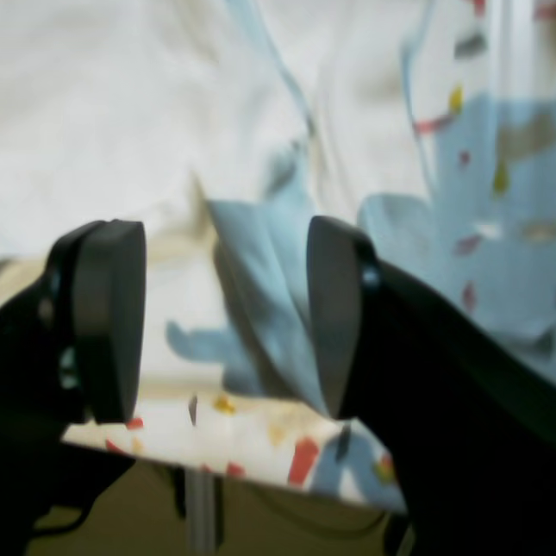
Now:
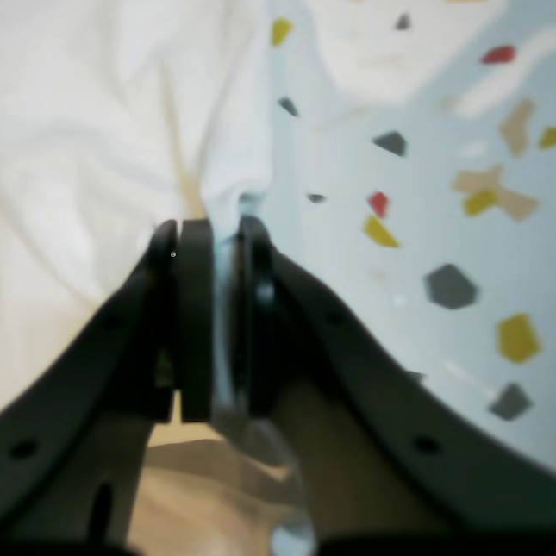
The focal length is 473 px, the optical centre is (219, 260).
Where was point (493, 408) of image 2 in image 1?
out of view
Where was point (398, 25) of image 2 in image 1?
out of view
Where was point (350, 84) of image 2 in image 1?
out of view
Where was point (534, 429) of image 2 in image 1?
out of view
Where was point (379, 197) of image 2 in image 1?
out of view
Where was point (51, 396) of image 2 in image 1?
on the gripper
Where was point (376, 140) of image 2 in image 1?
out of view
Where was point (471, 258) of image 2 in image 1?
out of view
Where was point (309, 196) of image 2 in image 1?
out of view
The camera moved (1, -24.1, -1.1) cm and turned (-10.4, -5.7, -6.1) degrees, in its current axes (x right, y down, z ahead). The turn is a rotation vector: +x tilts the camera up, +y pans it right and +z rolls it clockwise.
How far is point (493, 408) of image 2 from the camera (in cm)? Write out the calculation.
Same point in image 1: out of view, so can't triangulate
Depth: about 12.9 cm
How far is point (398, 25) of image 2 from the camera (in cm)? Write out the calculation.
Same point in image 1: out of view, so can't triangulate
Depth: about 12.9 cm
